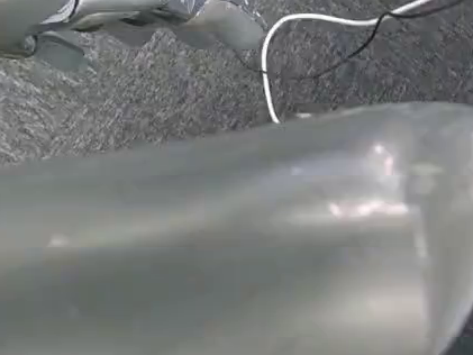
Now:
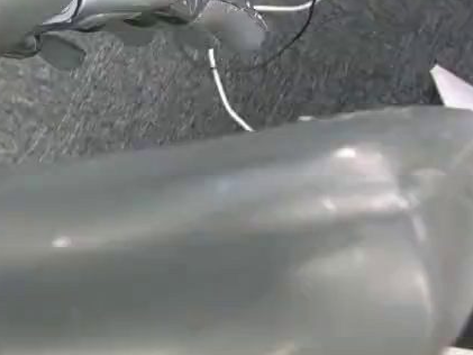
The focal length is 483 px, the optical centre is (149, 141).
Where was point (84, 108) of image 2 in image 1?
[127, 95]
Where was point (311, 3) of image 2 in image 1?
[378, 20]
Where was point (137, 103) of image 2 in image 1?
[181, 97]
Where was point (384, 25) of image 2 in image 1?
[453, 50]
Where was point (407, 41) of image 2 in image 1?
out of view
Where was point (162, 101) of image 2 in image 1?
[206, 99]
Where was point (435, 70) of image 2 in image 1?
out of view
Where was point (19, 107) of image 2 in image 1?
[63, 85]
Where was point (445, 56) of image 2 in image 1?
out of view
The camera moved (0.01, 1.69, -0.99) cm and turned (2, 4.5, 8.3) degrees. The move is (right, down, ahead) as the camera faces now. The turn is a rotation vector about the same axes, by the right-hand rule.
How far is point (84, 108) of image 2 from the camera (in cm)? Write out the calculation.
Match in image 1: (127, 95)
Lens distortion: small
With the camera's turn undone = (127, 95) rotated by (-2, -4.5, -8.3) degrees = (84, 118)
Shift in y = 118 - 108 = 10 px
Pixels from centre = 118 - 141 = -23 px
Depth = (focal length * move down - pixels from centre * move ahead) / shift = (483 * 1.69 - (-23) * (-0.99)) / 10 = (816.27 - 22.77) / 10 = 793.5 / 10 = 79.3 cm
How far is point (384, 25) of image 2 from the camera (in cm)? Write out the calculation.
Match in image 1: (453, 50)
Lens distortion: small
With the camera's turn undone = (453, 50) rotated by (-2, -4.5, -8.3) degrees = (387, 33)
Shift in y = 33 - 25 = 8 px, too small to triangulate
Depth ≈ 88.3 cm
